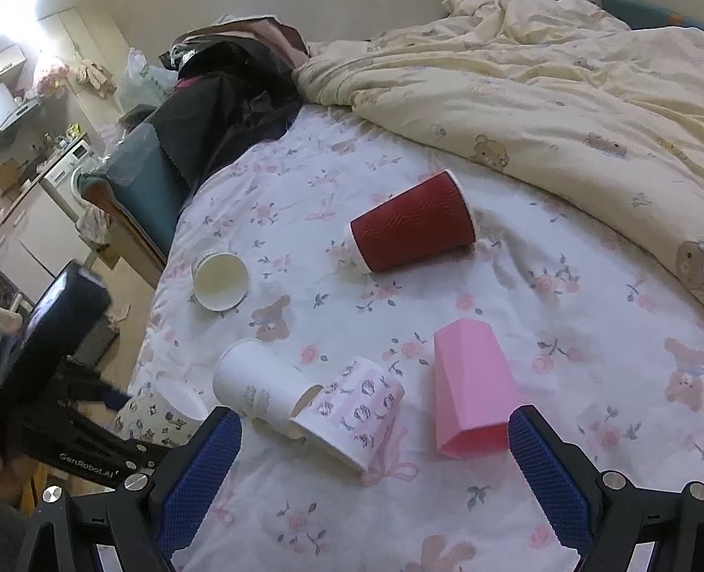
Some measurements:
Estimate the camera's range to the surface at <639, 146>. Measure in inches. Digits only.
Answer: 11.3
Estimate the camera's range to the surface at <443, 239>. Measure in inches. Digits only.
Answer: 13.5
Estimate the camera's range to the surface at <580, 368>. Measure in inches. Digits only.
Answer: 9.2
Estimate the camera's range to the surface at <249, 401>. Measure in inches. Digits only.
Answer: 10.4
